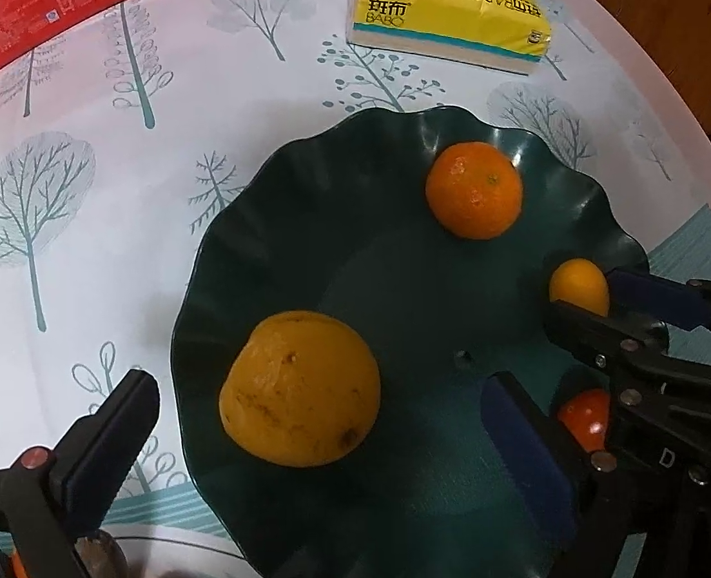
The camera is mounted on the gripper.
Can you tell if the spot at pixel 196,243 is closer to the camera than the spot at pixel 410,534?
Answer:
no
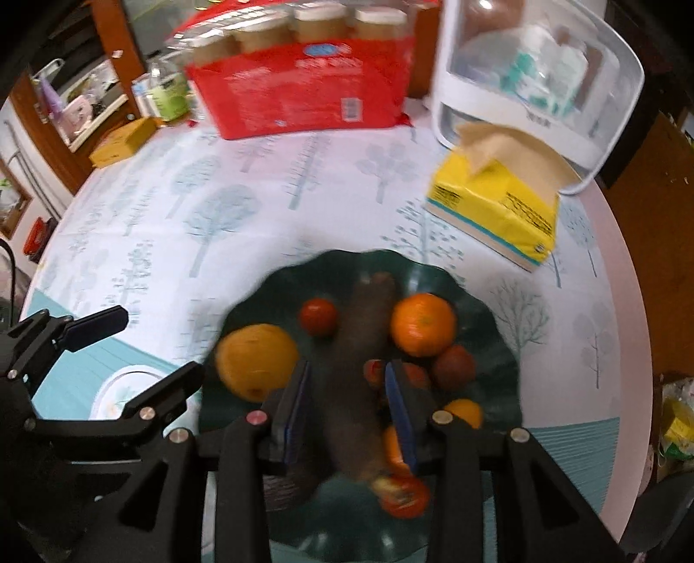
Can you tell if the spot at pixel 338,155 is closer to the camera than the spot at pixel 573,345?
Answer:
no
